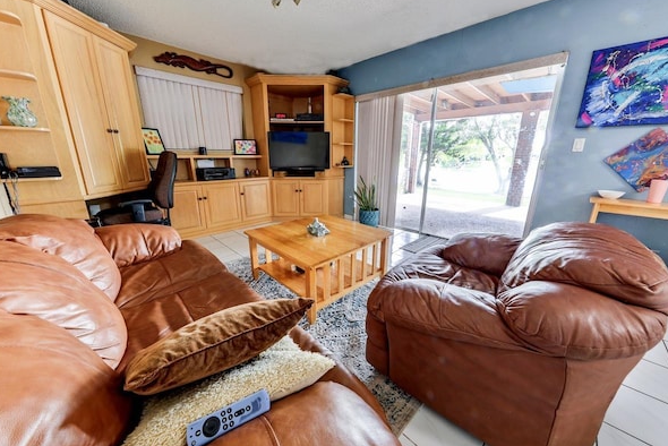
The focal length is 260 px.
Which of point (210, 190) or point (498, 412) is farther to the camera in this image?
point (210, 190)

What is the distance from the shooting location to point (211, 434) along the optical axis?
454mm

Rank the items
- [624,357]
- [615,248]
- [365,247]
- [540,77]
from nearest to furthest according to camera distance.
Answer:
[624,357], [615,248], [365,247], [540,77]

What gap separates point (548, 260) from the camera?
939 millimetres

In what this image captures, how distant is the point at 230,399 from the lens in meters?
0.51

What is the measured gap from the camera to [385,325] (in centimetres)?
116

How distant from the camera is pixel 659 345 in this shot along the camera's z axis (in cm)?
161

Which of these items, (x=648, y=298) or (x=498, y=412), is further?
(x=498, y=412)

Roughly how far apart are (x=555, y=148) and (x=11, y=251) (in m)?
3.52

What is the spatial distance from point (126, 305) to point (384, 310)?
1194 mm

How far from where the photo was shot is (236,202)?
3624mm

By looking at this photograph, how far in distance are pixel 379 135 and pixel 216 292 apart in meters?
3.21

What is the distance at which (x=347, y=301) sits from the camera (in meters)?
1.92

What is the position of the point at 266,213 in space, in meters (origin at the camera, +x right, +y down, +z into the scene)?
(-1.08, -0.16, 4.04)

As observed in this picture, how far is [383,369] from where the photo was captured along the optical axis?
47.9 inches

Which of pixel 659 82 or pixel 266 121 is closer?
pixel 659 82

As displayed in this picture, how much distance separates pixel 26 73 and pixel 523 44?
13.6ft

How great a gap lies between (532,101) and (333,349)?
3152 mm

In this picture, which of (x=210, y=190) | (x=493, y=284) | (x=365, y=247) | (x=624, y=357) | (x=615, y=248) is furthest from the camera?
(x=210, y=190)

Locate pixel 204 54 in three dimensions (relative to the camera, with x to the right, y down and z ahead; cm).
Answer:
(-173, -224, 331)

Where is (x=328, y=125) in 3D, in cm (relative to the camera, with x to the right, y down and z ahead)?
(-8, -149, 386)

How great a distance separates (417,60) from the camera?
123 inches

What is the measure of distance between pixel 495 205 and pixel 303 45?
3.56 meters
